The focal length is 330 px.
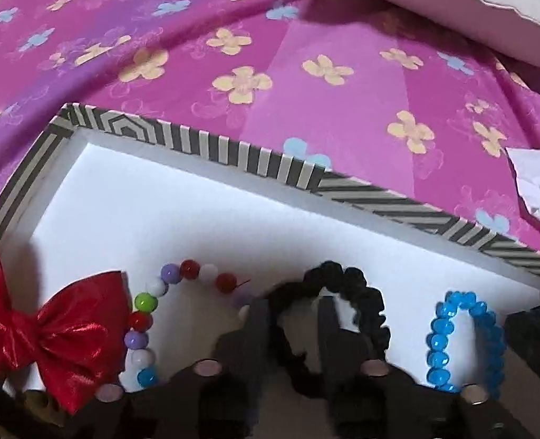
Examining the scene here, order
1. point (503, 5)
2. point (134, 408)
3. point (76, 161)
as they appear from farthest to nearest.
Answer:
point (503, 5), point (76, 161), point (134, 408)

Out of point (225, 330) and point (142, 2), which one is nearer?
point (225, 330)

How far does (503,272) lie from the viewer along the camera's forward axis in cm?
16.2

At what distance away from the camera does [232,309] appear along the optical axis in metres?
0.145

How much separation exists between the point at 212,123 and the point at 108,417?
0.176 meters

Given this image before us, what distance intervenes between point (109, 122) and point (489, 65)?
0.400 m

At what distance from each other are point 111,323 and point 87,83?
0.165 meters

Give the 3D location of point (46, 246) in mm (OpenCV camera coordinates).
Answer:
(-124, 14, 148)

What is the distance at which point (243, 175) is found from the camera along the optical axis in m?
0.163

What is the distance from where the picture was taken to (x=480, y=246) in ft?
0.494

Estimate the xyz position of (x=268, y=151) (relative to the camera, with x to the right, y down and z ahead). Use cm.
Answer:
(-0.1, -3.1, 14.4)

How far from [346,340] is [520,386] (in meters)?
0.149

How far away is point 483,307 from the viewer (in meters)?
0.149

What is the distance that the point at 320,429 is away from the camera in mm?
123

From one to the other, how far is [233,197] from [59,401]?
0.132 meters

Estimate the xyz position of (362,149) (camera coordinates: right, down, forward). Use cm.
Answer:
(6.0, -4.7, 20.4)

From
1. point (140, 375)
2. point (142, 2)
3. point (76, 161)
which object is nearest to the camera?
point (140, 375)

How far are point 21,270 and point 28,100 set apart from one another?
11.6cm

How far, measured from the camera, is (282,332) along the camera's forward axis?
0.139m

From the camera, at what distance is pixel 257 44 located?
0.810 feet

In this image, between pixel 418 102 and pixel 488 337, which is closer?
pixel 488 337

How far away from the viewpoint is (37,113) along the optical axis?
0.552ft

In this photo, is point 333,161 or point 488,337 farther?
point 333,161
